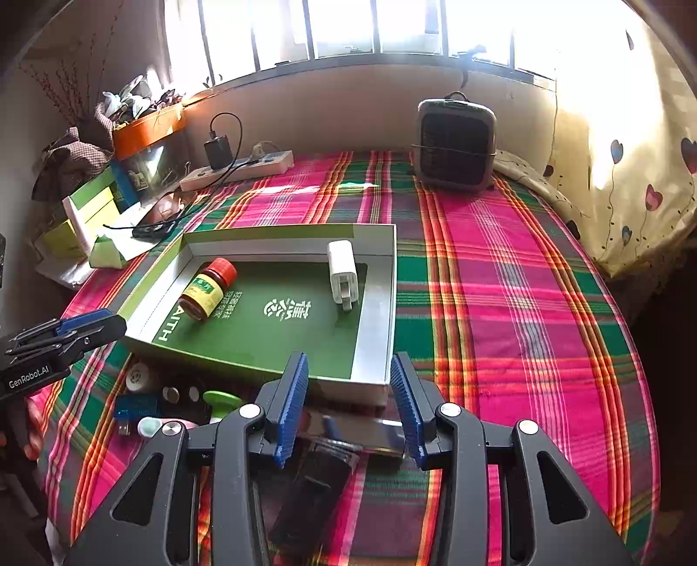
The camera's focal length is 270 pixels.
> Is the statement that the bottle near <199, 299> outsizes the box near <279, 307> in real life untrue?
yes
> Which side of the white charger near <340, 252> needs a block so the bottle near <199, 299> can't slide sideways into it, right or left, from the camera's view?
left
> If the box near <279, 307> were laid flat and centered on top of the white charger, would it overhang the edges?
yes
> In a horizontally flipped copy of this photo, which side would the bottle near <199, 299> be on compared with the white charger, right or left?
right
